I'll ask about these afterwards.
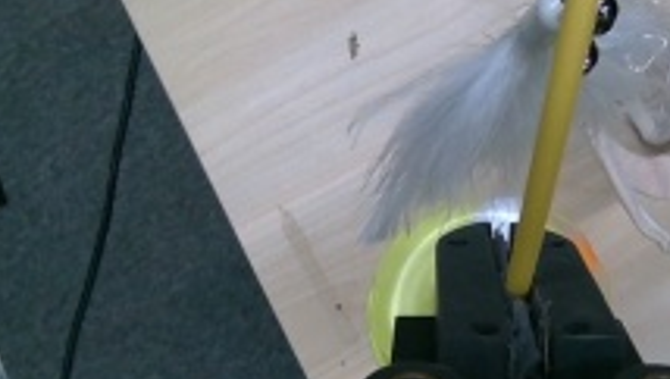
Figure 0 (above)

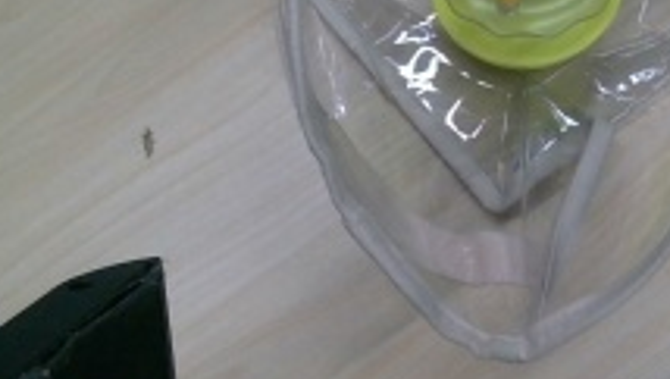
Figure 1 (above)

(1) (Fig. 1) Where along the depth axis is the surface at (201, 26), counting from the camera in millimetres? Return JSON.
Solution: {"result_mm": 377}
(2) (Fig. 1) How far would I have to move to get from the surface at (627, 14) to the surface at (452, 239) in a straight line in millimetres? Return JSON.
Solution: {"result_mm": 168}
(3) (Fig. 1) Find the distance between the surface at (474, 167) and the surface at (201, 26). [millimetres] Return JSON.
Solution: {"result_mm": 162}
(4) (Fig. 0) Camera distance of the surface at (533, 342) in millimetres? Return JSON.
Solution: {"result_mm": 89}
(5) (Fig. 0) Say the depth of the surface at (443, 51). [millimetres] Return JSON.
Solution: {"result_mm": 397}
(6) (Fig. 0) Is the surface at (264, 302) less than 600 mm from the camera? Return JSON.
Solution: {"result": false}
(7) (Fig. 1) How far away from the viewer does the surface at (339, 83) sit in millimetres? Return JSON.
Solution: {"result_mm": 354}
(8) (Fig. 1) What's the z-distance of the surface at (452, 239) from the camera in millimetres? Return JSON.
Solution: {"result_mm": 255}
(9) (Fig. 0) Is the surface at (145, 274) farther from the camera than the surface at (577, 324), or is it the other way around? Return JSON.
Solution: {"result": "surface at (145, 274)"}
